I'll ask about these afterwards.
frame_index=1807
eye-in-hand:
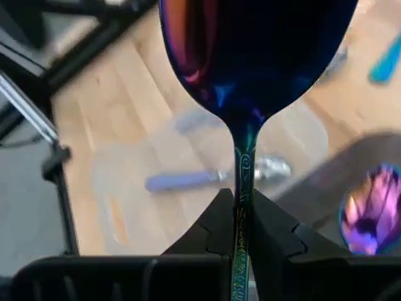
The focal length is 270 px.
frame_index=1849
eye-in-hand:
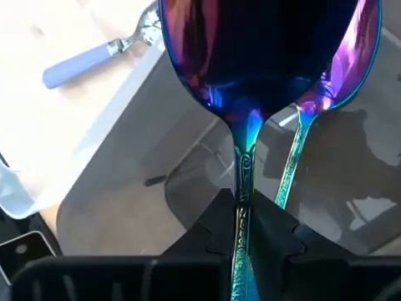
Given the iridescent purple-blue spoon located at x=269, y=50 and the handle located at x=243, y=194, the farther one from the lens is the handle.
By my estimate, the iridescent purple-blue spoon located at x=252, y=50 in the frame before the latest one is 0.073m from the camera.
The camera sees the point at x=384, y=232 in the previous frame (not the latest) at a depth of 0.169m.
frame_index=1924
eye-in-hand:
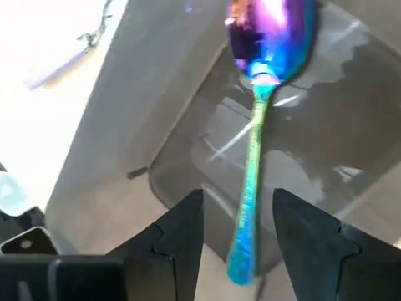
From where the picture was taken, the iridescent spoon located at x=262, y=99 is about 0.150m away.
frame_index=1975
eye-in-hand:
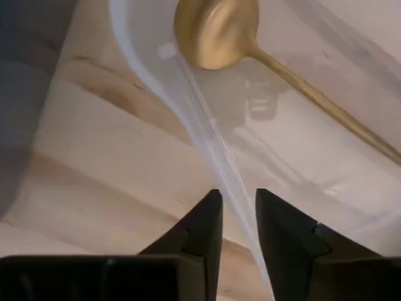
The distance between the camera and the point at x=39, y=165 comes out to 0.140m.
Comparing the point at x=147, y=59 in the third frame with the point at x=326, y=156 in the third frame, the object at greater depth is the point at x=326, y=156 in the third frame.
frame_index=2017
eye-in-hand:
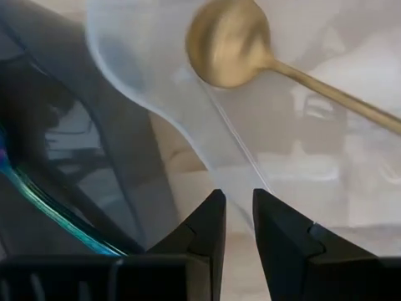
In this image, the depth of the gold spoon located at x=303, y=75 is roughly 0.128m.
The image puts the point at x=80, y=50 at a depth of 0.142m.
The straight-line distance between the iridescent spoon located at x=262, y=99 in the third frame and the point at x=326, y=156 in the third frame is 0.050m.
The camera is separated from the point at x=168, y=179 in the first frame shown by 0.313m.
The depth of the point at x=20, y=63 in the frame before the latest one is 0.121m.
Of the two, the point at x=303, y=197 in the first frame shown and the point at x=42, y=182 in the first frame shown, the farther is the point at x=42, y=182 in the first frame shown.
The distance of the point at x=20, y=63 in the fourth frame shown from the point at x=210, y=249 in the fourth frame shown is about 0.114m.
